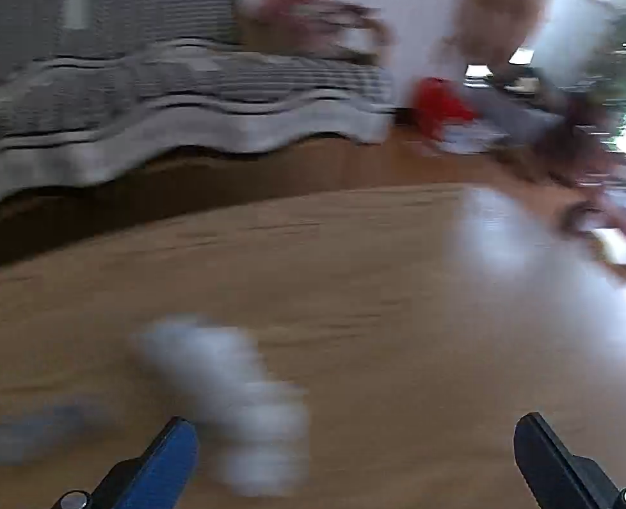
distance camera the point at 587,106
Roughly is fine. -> about 184 cm
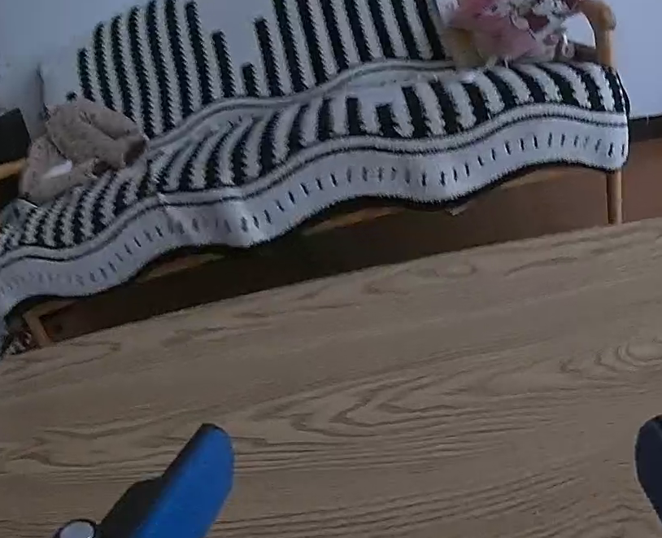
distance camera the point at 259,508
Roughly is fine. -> about 33 cm
